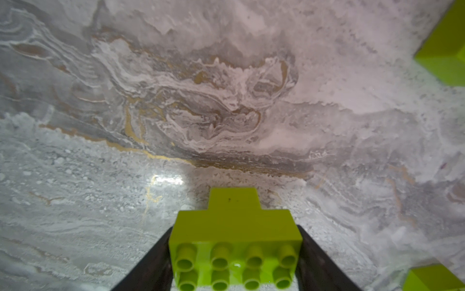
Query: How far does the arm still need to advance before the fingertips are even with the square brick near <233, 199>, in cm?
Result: 1.4 centimeters
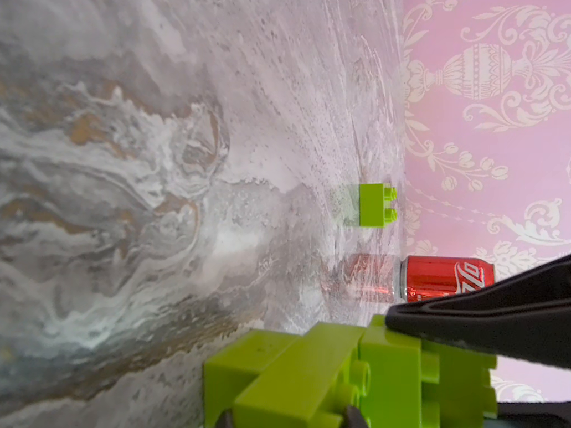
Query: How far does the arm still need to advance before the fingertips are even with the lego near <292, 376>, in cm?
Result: 0.7 centimeters
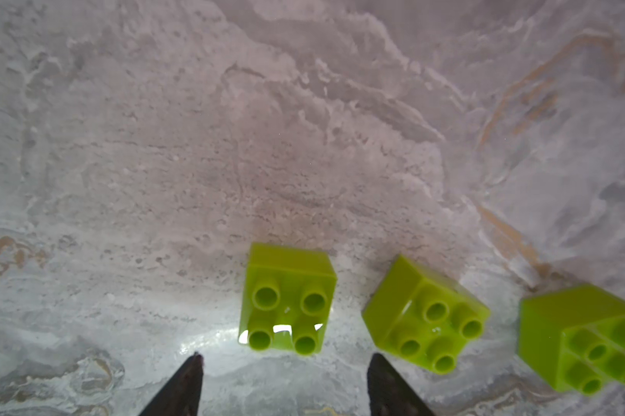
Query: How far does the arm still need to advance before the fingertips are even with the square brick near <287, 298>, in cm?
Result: 0.7 centimeters
